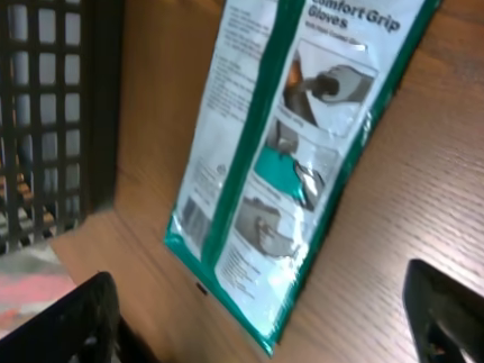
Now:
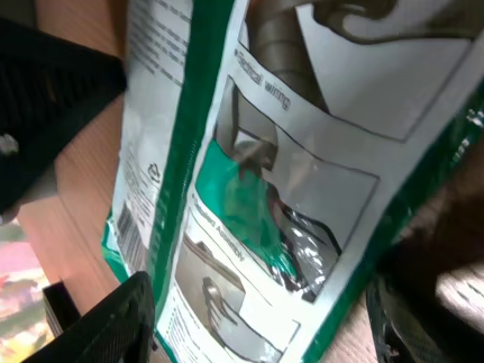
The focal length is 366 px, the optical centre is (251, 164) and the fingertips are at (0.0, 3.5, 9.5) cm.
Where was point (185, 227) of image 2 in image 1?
[245, 193]
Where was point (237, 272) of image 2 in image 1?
[277, 207]
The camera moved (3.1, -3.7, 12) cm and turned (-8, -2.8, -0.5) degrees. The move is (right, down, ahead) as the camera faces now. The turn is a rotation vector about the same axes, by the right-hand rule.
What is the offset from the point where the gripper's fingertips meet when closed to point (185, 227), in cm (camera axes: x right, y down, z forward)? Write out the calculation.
In image 1: (245, 193)
Lens distortion: small
With the camera's turn undone = (245, 193) rotated by (8, 2.8, 0.5) degrees = (263, 142)
Shift in y = 142 - 227 = -85 px
Pixels from centre = 142 - 164 = -22 px
Depth = (focal length * move down - pixels from centre * move ahead) / shift = (366 * (-3.7) - (-22) * 12) / (-85) = (-1354.2 - (-264)) / (-85) = -1090.2 / (-85) = 12.8 cm
Right of the camera = (x - centre x) * depth / focal length = (185 - 251) * 12.8 / 366 = -2.3 cm
Down from the camera = (y - centre y) * depth / focal length = (227 - 164) * 12.8 / 366 = 2.2 cm
From the fingertips = (right, down, depth) - fingertips = (-2.3, 2.2, 12.8) - (0.0, 3.5, 9.5) = (-2.3, -1.3, 3.3) cm
Between the fingers? no
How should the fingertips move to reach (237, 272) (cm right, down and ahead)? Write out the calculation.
In image 1: (277, 207)
Lens distortion: small
With the camera's turn undone = (277, 207) rotated by (8, 2.8, 0.5) degrees = (295, 156)
Shift in y = 156 - 272 = -116 px
Pixels from centre = 156 - 164 = -8 px
Depth = (focal length * move down - pixels from centre * move ahead) / shift = (366 * (-3.7) - (-8) * 12) / (-116) = (-1354.2 - (-96)) / (-116) = -1258.2 / (-116) = 10.8 cm
Right of the camera = (x - centre x) * depth / focal length = (237 - 251) * 10.8 / 366 = -0.4 cm
Down from the camera = (y - centre y) * depth / focal length = (272 - 164) * 10.8 / 366 = 3.2 cm
From the fingertips = (right, down, depth) - fingertips = (-0.4, 3.2, 10.8) - (0.0, 3.5, 9.5) = (-0.4, -0.3, 1.3) cm
Between the fingers? maybe
